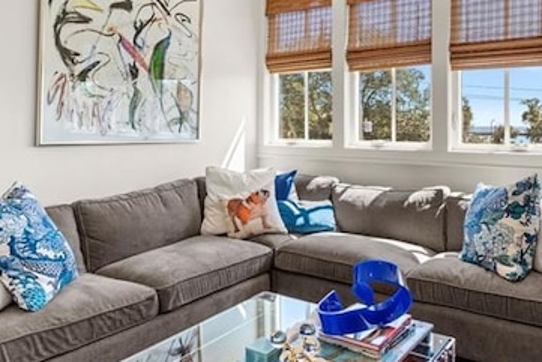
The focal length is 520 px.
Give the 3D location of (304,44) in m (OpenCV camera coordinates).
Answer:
(0.28, -1.14, 4.23)

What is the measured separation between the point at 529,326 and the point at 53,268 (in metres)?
2.15

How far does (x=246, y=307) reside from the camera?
240 centimetres

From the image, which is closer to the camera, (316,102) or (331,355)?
(331,355)

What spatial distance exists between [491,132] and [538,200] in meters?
1.01

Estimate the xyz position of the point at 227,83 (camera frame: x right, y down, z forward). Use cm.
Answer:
(-35, -80, 420)

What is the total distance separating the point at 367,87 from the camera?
4.01m

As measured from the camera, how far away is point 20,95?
2.92 m

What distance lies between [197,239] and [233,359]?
147 centimetres

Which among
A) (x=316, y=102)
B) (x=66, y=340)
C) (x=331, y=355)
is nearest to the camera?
(x=331, y=355)

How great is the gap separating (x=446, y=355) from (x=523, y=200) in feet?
3.32

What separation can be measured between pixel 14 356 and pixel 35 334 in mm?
102

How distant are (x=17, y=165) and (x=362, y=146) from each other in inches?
93.6

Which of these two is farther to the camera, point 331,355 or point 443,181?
point 443,181

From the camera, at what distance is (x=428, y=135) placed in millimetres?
3667

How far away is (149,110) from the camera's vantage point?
11.7ft

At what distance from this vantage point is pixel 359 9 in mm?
3920

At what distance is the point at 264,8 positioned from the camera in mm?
4435

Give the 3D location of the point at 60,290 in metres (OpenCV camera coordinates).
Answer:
(-0.92, 0.48, 2.35)

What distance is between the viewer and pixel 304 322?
2.11 m

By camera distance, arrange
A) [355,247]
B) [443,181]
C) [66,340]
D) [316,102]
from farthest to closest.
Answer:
[316,102] > [443,181] > [355,247] > [66,340]

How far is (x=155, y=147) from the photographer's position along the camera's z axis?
12.1 feet

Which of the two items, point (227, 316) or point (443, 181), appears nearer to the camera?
point (227, 316)
